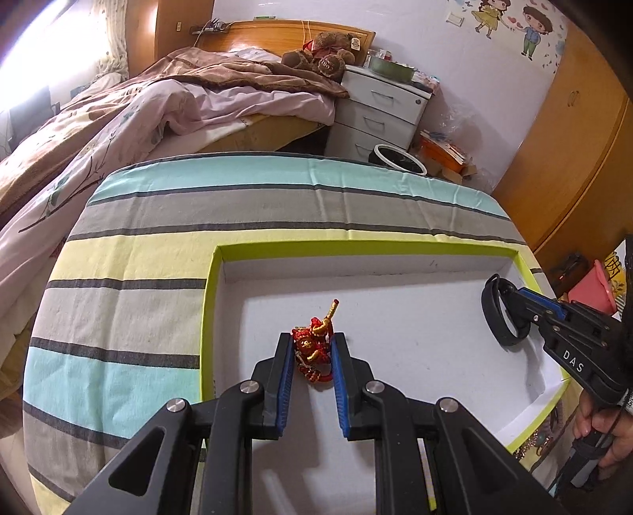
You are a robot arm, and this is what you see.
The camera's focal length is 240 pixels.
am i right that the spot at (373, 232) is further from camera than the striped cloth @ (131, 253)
yes
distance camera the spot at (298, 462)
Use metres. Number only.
0.095
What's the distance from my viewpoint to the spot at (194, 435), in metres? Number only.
0.059
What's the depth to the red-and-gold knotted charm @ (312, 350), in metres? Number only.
0.121
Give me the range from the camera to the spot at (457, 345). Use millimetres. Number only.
149
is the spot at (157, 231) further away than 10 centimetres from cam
yes
